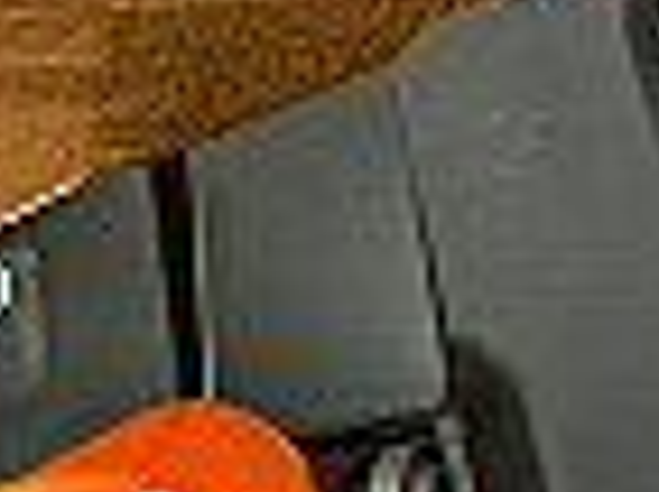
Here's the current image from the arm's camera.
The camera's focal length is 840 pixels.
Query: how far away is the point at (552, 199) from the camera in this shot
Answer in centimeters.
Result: That's 46.1 cm.
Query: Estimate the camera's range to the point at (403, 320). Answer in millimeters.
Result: Roughly 515 mm from the viewpoint.
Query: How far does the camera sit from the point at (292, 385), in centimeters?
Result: The point at (292, 385) sits about 55.3 cm away.
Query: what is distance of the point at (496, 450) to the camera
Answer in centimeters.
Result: It's roughly 44.5 cm from the lens.
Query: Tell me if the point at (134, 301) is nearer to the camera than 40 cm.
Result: No
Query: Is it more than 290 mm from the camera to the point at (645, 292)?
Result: Yes
